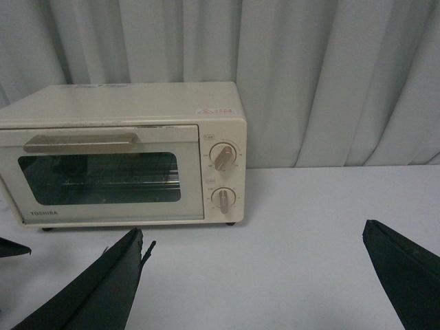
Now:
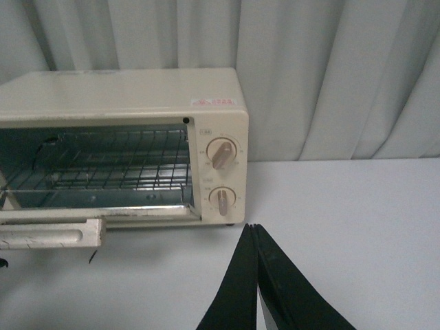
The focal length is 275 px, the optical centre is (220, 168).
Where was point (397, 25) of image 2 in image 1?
[379, 45]
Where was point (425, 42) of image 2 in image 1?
[406, 59]
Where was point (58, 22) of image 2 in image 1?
[76, 41]
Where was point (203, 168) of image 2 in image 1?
[206, 170]
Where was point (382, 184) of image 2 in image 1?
[372, 189]
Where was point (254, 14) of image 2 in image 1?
[252, 34]
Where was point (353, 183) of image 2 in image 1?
[345, 187]
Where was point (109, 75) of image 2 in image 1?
[121, 88]
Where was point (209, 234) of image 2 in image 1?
[211, 232]
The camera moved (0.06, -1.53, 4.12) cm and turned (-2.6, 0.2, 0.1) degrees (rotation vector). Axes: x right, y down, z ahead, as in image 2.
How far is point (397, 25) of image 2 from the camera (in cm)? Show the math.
Same point in image 1: (379, 45)
Lens distortion: small
Corrected for the turn = (379, 45) rotated by (2.6, -0.2, -0.1) degrees = (381, 30)
Disparity in x = 381 - 397 = -16 px
Pixels from centre = 381 - 220 = 161 px
Depth = (focal length × move right - pixels from centre × move ahead) / disparity = (275 × 0.06 - 161 × 4.12) / (-16) = (16.5 - 663.32) / (-16) = -646.82 / (-16) = 40.4 cm
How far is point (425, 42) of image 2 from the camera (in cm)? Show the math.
Same point in image 1: (406, 59)
Lens distortion: small
Corrected for the turn = (406, 59) rotated by (2.6, -0.2, -0.1) degrees = (408, 44)
Disparity in x = 408 - 425 = -17 px
Pixels from centre = 408 - 220 = 188 px
Depth = (focal length × move right - pixels from centre × move ahead) / disparity = (275 × 0.06 - 188 × 4.12) / (-17) = (16.5 - 774.56) / (-17) = -758.06 / (-17) = 44.6 cm
